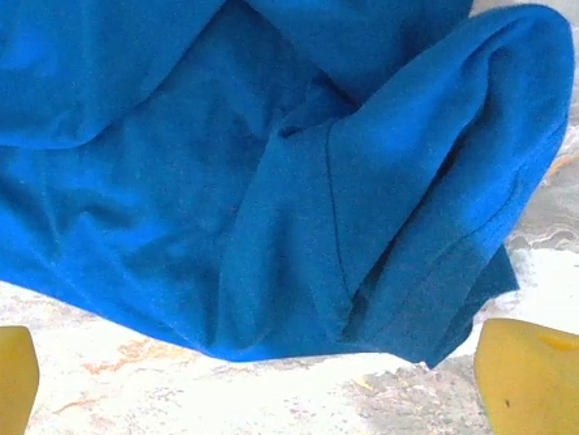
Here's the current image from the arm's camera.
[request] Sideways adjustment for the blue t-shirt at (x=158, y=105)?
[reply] 0.044 m left, more or less.
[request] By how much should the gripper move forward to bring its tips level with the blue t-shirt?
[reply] The blue t-shirt is 0.159 m ahead.
